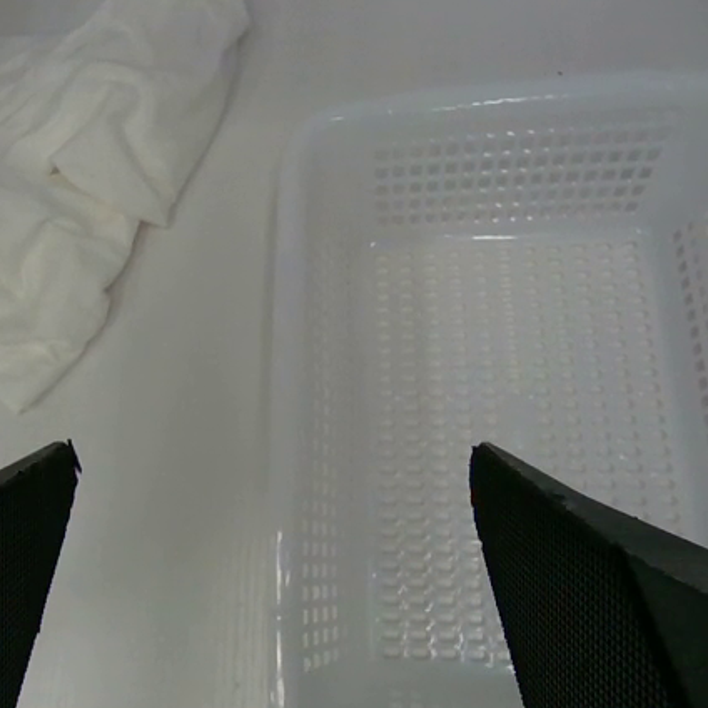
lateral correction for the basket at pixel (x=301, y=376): right
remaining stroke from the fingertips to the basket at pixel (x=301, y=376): 0.128 m
